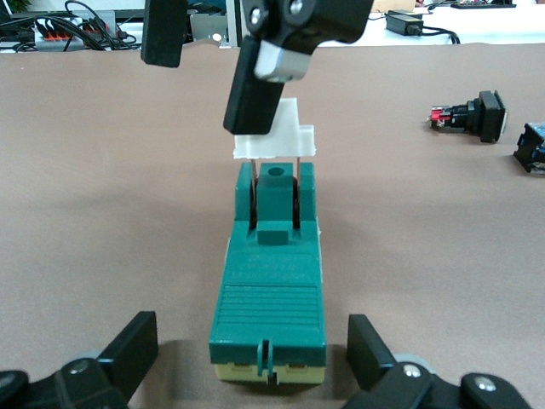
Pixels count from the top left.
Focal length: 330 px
### Estimate the camera's range to pixel (506, 88). I need it in cm.
43.4

### Estimate the camera's range to pixel (266, 66). I need it in cm.
14.1

### Estimate the camera's range to pixel (169, 185). I need it in cm.
25.7

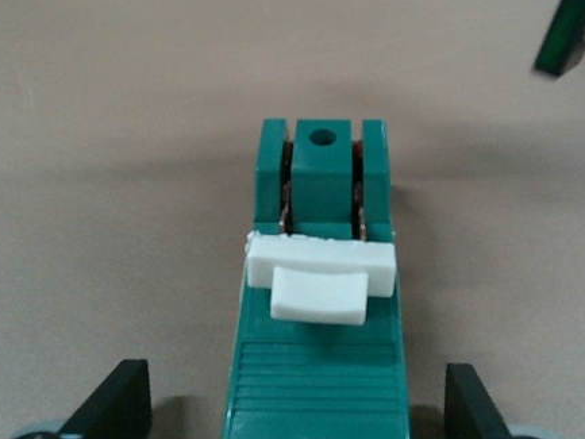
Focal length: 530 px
### Estimate the camera's range to pixel (383, 312). I need it in cm.
13.8

### Estimate the camera's range to pixel (511, 404). I need it in cm.
15.0

### Estimate the camera's range to pixel (408, 162). I need it in cm.
22.9

